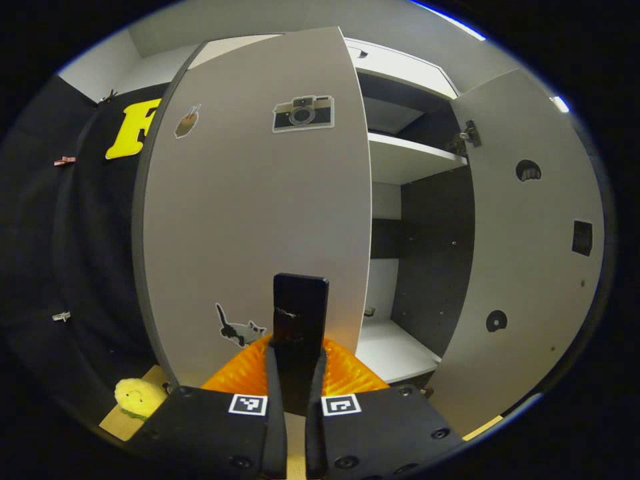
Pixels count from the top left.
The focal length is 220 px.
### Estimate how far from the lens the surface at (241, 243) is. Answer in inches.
I'd say 5.8 inches.

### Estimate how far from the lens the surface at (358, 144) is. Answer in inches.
I'd say 5.7 inches.

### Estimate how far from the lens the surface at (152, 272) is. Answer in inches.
I'd say 5.7 inches.

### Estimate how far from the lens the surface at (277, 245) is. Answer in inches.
I'd say 5.8 inches.

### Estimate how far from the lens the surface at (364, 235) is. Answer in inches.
I'd say 5.8 inches.

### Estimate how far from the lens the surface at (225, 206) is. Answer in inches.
I'd say 5.7 inches.

